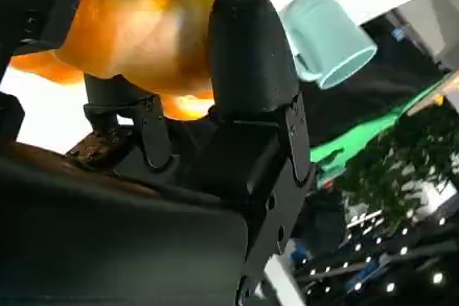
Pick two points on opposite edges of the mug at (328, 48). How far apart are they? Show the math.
Real size: about 11.2 cm
Opposite edges: (290, 3), (350, 75)
Size in pixels = sqrt((350 - 290)^2 + (75 - 3)^2) = 94 px
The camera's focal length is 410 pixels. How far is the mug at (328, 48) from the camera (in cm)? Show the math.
Depth = focal length * real size / size in pixels = 410 * 11.2 / 94 = 48.9 cm
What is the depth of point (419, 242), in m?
4.820
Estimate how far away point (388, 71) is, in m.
1.076
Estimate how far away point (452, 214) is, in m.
4.660
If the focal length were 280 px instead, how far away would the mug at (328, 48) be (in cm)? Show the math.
Depth = focal length * real size / size in pixels = 280 * 11.2 / 94 = 33.4 cm
